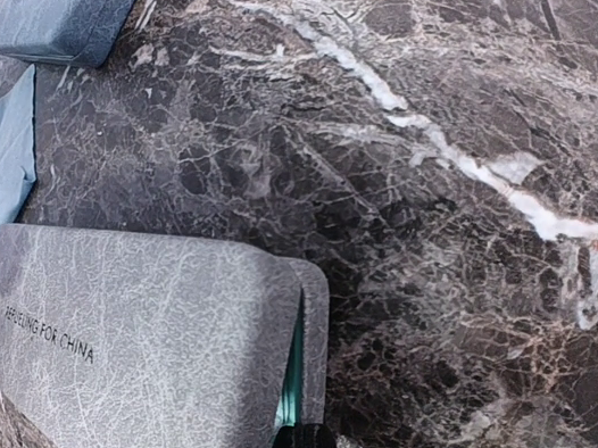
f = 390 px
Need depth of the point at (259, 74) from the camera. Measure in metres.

0.13

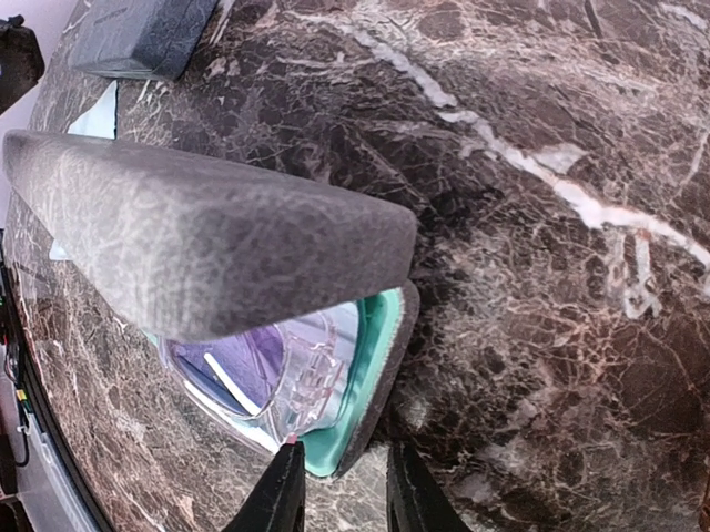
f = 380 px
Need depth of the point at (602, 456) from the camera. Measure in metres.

0.08

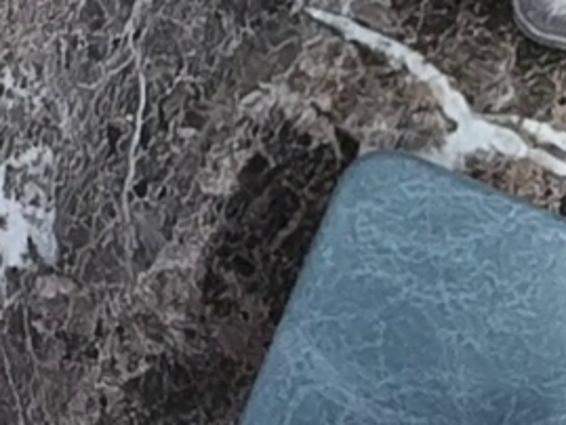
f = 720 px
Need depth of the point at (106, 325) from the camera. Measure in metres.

0.18

